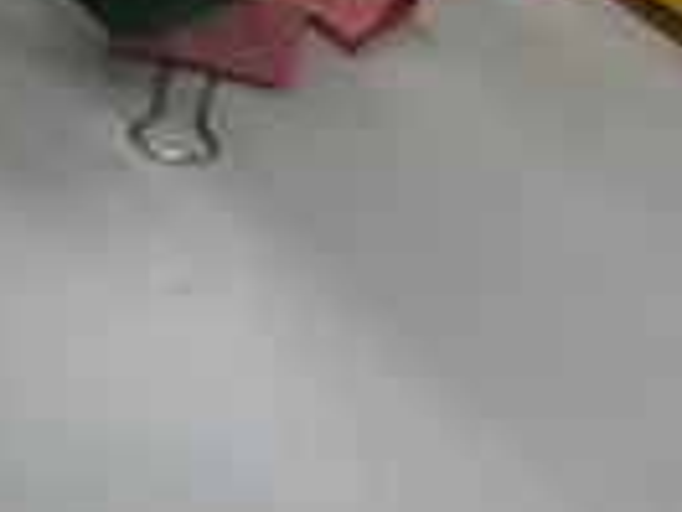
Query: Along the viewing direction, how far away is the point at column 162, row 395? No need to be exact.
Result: 7 inches.
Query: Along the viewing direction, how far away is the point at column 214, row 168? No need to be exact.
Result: 9 inches.
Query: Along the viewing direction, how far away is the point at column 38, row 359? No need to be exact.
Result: 7 inches.
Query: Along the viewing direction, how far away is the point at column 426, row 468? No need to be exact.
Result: 8 inches.
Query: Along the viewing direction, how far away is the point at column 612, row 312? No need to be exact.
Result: 9 inches.
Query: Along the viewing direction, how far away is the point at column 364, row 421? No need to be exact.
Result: 8 inches.
